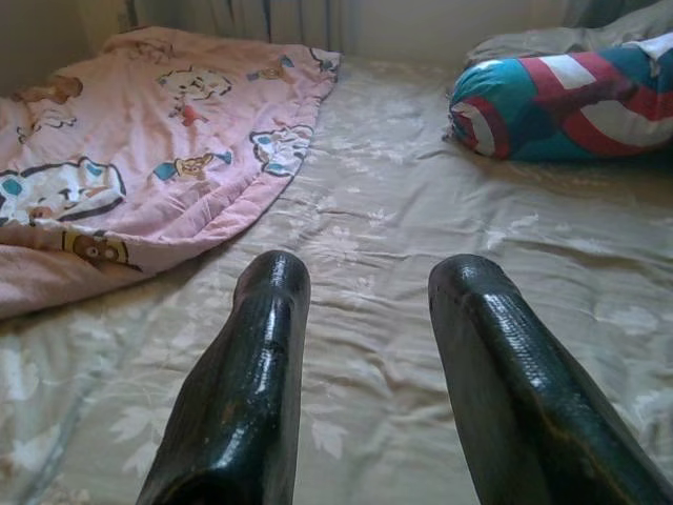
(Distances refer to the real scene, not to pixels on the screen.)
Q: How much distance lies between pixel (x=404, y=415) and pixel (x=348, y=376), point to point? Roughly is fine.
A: 75mm.
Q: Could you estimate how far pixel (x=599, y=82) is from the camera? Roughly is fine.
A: 800mm.
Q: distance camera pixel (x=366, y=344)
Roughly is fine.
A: 524mm.
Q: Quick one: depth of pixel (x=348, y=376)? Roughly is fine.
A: 487mm.
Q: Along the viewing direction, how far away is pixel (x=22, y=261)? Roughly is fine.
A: 508mm.
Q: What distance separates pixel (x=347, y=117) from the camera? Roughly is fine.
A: 1033mm.
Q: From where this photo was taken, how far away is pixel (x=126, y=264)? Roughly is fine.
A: 547mm.
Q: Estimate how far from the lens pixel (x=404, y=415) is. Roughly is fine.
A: 454mm.
